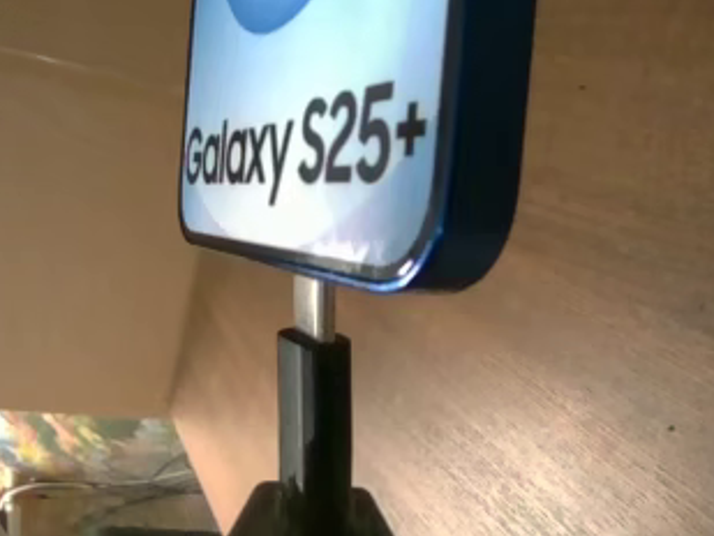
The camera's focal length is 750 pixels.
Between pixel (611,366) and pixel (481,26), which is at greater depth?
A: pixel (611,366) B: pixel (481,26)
A

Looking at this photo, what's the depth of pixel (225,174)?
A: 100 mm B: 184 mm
A

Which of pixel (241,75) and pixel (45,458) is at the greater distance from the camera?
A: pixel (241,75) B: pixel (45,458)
B

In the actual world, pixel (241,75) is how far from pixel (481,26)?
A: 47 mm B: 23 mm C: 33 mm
A

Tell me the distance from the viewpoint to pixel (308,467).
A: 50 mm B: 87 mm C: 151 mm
B

